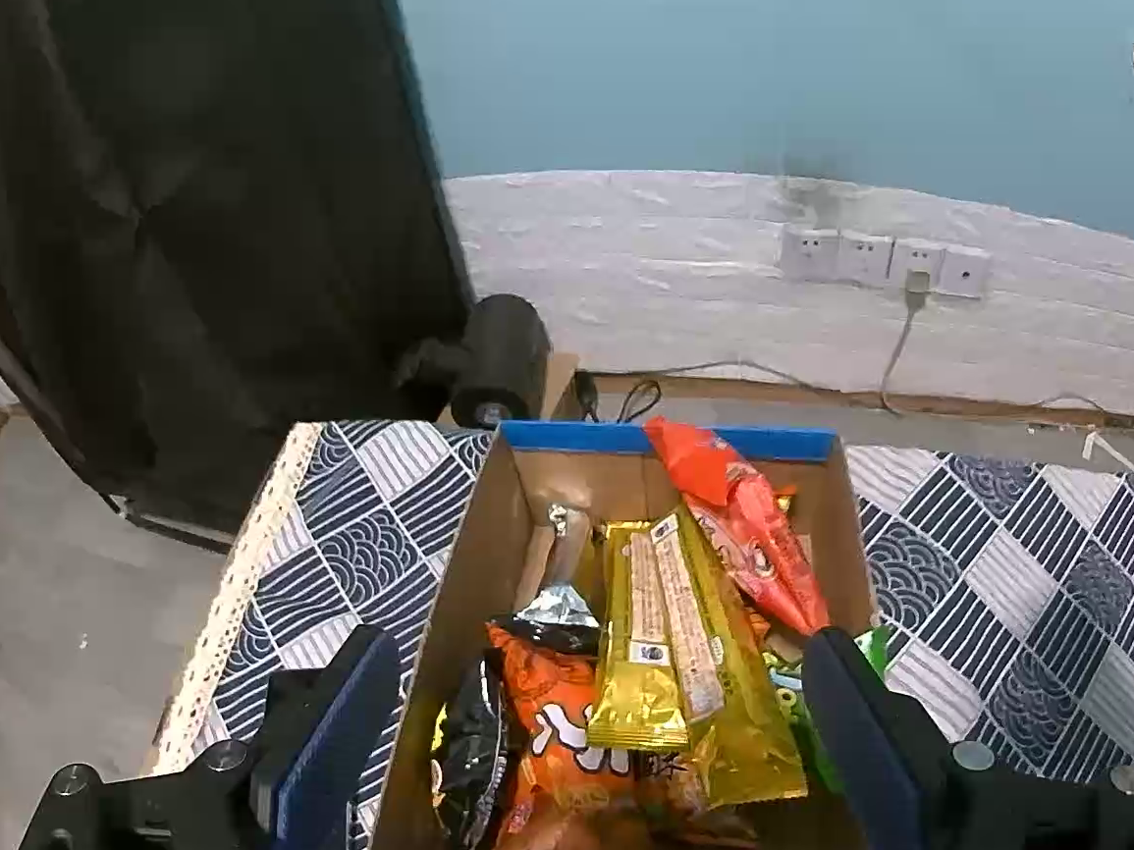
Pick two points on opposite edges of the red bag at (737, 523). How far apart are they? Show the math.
Physical span ≈ 4.3 cm
Edge pixels: (710, 540), (779, 498)
Span in the image = √((779 − 710)² + (540 − 498)²) = 81 px
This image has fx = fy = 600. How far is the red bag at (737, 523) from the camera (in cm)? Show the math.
Distance from the camera = focal length × physical span / span in the image = 600 × 4.3 / 81 = 31.9 cm
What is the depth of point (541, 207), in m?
0.836
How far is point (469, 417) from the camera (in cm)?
85.8
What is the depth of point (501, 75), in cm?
68.1
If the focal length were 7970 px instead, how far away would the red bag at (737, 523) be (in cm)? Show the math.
Distance from the camera = focal length × physical span / span in the image = 7970 × 4.3 / 81 = 423.1 cm
